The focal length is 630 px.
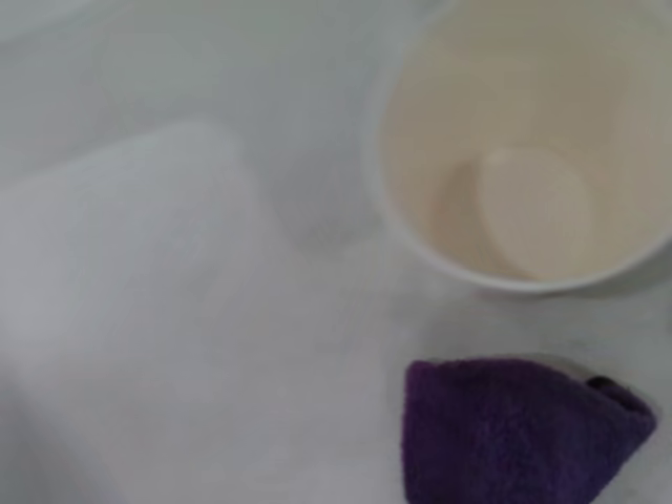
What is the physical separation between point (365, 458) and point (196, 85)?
0.609ft

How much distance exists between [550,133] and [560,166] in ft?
0.045

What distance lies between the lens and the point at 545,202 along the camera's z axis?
9.83 inches

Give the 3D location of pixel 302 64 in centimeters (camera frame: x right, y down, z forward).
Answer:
(-1.8, -8.7, 29.3)

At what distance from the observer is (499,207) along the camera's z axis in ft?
0.831

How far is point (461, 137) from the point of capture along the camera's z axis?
0.243m

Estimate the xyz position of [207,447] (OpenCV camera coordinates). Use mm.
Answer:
(-56, 80, 262)

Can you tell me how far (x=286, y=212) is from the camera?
0.277 m

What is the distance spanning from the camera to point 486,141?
0.821 feet

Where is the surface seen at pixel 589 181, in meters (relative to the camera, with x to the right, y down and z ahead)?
(0.093, -0.027, 0.242)

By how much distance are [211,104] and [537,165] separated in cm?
15.0

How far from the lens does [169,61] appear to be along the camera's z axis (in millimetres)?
310

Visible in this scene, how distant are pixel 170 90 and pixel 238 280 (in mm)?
102

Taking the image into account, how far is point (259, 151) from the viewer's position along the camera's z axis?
287 mm

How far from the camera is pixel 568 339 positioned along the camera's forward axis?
24.0 cm

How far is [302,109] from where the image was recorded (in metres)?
0.287

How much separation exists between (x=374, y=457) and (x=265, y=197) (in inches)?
4.67

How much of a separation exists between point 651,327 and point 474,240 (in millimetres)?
71
